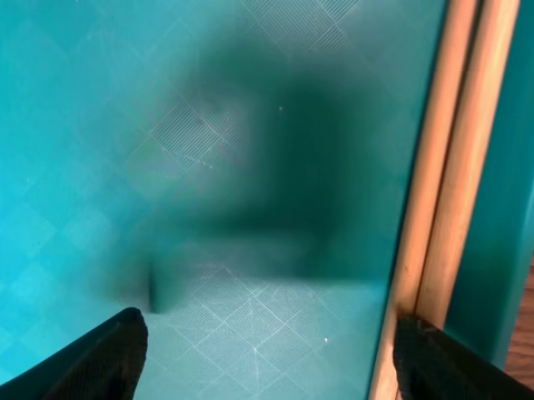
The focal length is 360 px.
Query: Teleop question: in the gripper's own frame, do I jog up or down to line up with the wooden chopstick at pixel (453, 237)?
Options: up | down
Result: up
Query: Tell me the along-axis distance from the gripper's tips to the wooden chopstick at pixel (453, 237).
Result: 0.5 cm
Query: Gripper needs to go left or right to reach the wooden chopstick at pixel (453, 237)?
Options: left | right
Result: right
